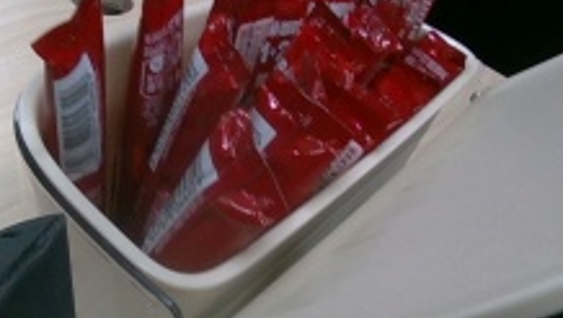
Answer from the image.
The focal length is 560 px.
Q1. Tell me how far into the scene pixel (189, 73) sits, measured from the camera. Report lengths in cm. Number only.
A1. 13.8

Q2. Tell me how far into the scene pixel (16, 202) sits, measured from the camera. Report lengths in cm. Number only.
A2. 27.0

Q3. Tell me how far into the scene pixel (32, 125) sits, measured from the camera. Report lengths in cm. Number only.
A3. 12.1

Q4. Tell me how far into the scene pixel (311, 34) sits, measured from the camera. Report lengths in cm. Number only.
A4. 17.2

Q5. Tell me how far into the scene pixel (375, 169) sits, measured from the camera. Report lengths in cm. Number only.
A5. 14.9

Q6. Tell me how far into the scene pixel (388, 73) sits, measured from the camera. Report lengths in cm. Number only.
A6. 19.8

